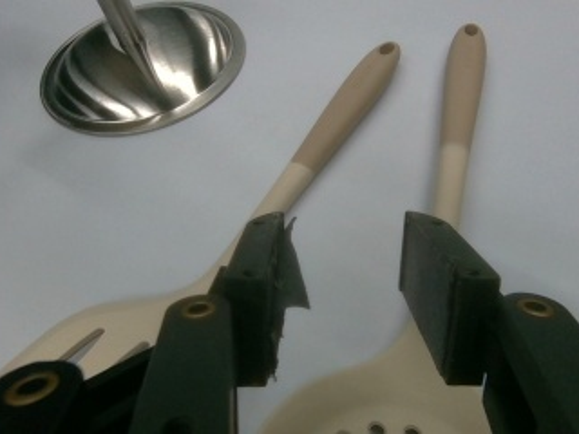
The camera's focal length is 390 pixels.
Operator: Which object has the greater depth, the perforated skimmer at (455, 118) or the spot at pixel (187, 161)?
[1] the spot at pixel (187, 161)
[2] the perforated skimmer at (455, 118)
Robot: [1] the spot at pixel (187, 161)
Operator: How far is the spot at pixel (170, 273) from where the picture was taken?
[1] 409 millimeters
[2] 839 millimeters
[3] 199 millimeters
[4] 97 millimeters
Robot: [3] 199 millimeters
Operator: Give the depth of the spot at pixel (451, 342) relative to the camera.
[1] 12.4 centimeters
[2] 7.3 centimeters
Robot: [2] 7.3 centimeters
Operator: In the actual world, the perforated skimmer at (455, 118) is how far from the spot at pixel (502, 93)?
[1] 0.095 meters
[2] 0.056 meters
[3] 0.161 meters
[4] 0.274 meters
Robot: [2] 0.056 meters
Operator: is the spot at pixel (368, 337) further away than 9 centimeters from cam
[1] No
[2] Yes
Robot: [2] Yes
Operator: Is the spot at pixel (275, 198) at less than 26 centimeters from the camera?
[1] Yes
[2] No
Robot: [1] Yes
